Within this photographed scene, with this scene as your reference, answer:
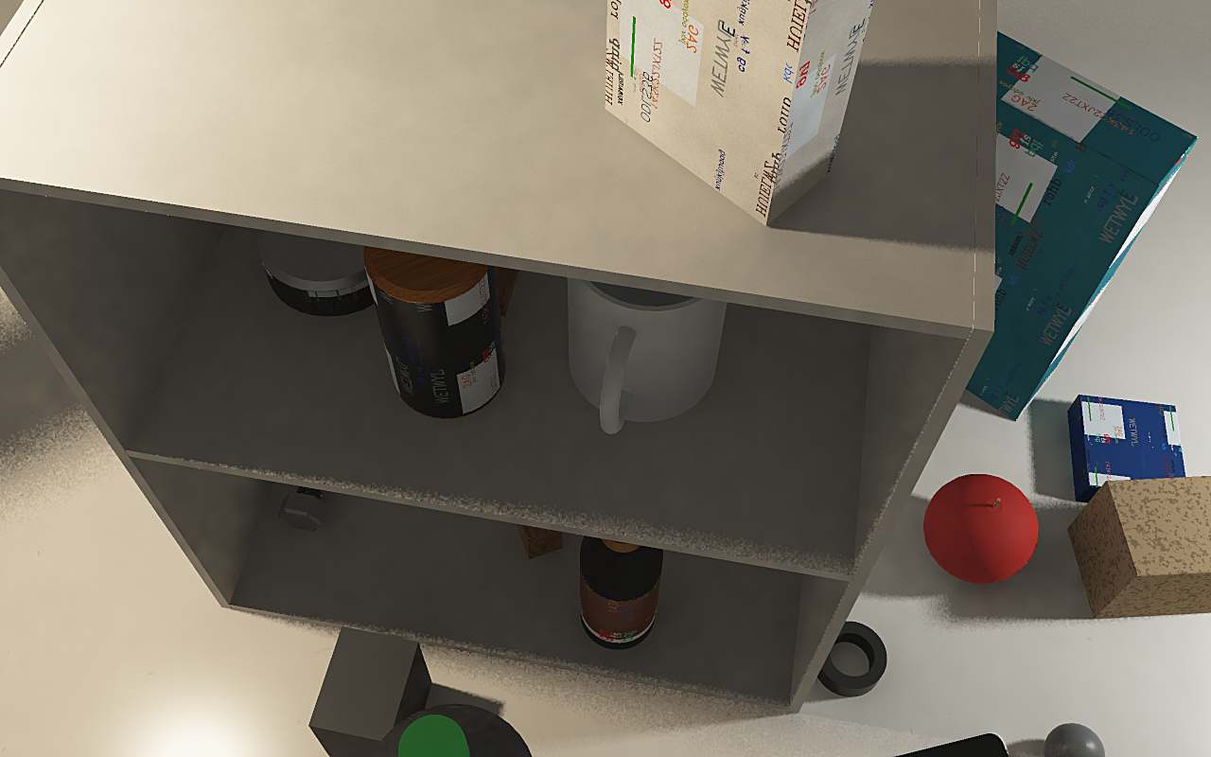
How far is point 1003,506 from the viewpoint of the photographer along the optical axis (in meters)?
0.853

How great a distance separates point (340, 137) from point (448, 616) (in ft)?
1.543

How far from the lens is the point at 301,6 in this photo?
532mm

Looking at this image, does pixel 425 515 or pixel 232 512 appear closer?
pixel 232 512

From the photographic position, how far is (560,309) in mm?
733

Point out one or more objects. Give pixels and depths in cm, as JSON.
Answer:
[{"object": "can", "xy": [438, 329], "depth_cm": 61.0}, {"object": "box", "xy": [1121, 442], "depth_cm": 93.6}]

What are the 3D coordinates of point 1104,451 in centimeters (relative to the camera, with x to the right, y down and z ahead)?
(39.0, 5.7, 93.2)

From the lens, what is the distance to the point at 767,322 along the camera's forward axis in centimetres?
73.1

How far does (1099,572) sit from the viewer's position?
0.873 metres

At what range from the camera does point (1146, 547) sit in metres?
0.829

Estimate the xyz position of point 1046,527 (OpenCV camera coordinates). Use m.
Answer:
(0.344, 0.116, 0.927)

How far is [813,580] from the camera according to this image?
821mm

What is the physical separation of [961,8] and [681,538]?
11.95 inches

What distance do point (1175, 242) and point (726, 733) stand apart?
2.038 feet

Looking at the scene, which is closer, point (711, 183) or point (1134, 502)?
point (711, 183)

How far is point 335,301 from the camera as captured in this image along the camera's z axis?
27.94 inches

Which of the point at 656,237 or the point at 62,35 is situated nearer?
the point at 656,237

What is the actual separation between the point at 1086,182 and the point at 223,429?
559 mm
